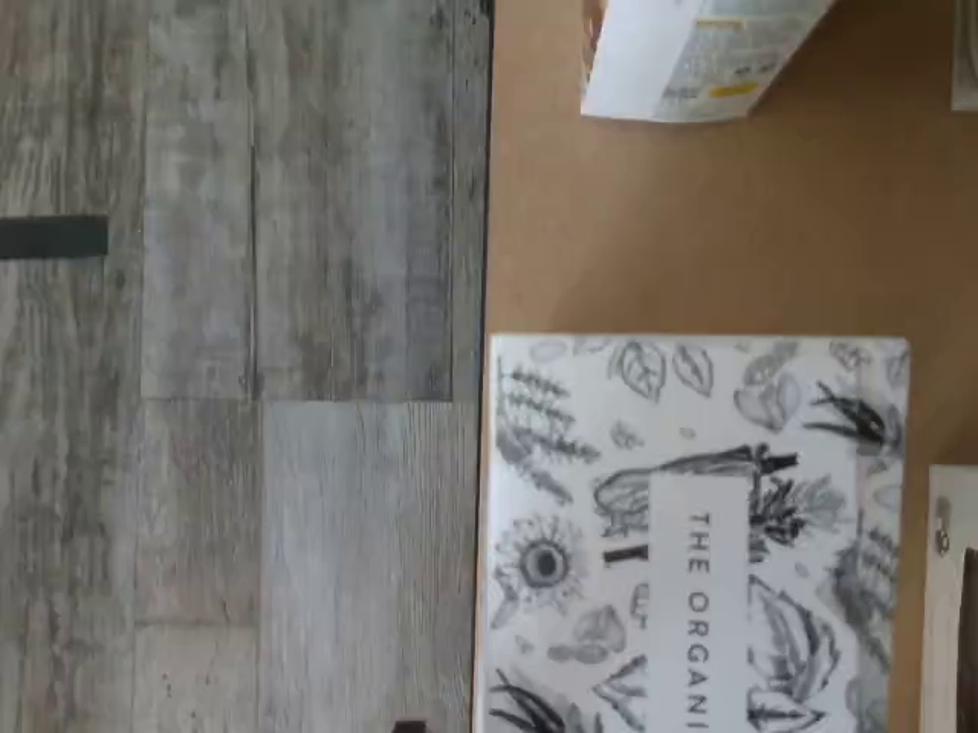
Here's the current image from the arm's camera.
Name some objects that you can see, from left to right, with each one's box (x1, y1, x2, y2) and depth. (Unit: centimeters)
- dark green tape strip: [0, 215, 108, 260]; 40.4 cm
- white patterned box: [475, 334, 909, 733]; 13.7 cm
- white framed object: [920, 466, 978, 733]; 29.5 cm

